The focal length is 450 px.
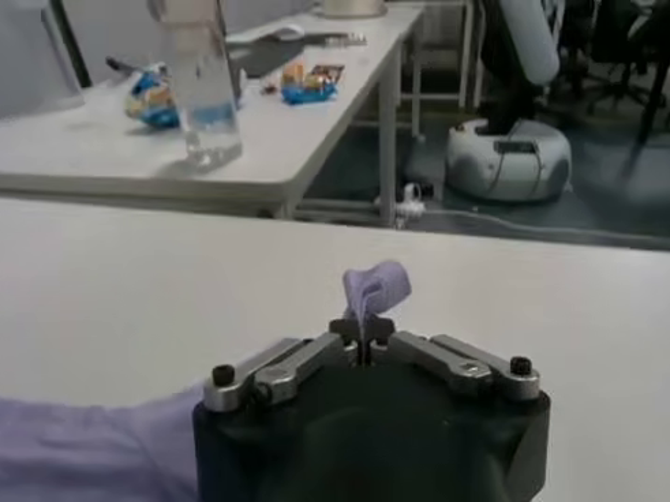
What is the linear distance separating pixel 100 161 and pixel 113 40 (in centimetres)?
174.2

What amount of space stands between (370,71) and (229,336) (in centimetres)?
82.1

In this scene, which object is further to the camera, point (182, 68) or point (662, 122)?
point (662, 122)

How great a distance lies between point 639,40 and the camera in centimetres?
253.0

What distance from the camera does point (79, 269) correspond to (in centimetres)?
39.5

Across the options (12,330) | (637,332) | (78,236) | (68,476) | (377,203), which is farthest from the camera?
(377,203)

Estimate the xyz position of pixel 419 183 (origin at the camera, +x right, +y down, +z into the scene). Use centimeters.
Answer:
(40.5, -32.0, 213.0)

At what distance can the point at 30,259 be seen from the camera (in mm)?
414

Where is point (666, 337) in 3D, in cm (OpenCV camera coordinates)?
(21.6, 5.6, 27.4)

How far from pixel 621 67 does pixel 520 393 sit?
154.79 inches

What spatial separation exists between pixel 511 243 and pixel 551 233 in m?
1.609

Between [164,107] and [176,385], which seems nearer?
[176,385]

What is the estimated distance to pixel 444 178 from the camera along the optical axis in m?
2.328

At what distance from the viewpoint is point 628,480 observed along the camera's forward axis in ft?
0.668

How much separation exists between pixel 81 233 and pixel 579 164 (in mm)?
2520

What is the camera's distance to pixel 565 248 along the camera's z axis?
36.5cm

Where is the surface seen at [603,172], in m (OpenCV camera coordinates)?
(1.402, -0.409, 2.242)

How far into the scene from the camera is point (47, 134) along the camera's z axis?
2.386ft

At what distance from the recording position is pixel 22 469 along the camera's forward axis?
230mm

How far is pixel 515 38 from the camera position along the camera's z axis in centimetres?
176.2

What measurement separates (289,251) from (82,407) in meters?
0.186

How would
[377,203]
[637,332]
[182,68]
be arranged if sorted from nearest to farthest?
[637,332] < [182,68] < [377,203]

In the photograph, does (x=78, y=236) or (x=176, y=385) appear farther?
(x=78, y=236)
